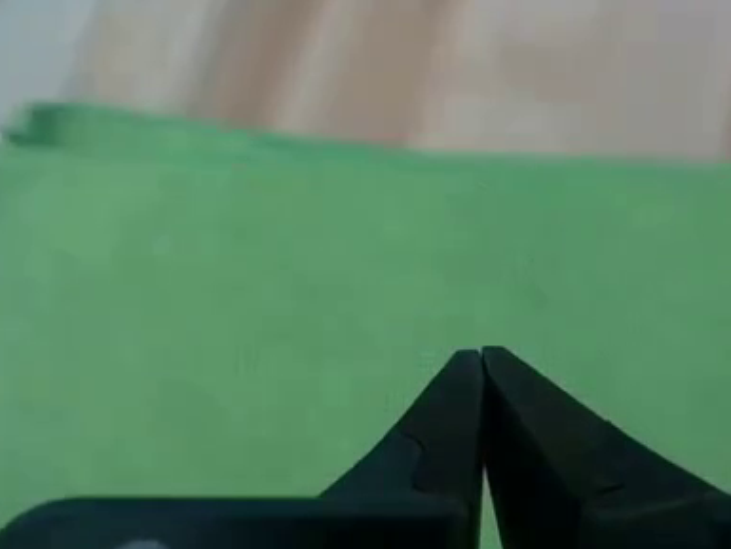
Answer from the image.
When pixel <158, 86> and pixel <637, 120> are compared by camera distance, the farther is pixel <158, 86>.
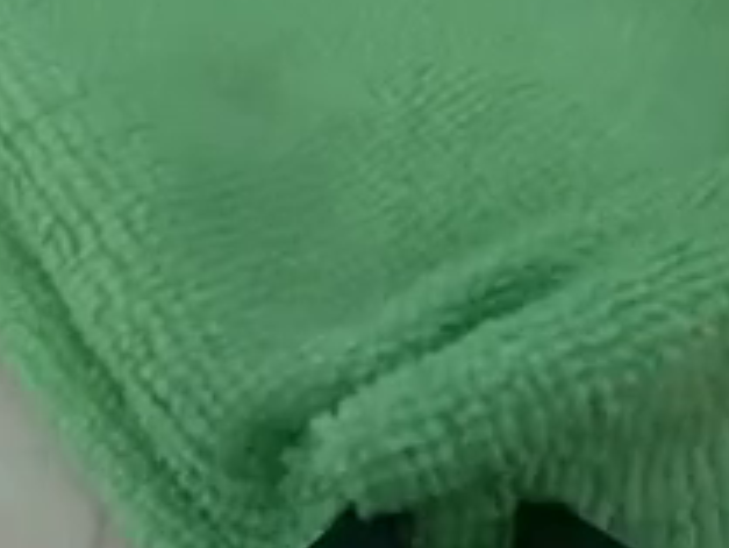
When pixel <531, 458> and pixel <123, 134> are compared by camera distance, the farther is pixel <123, 134>.
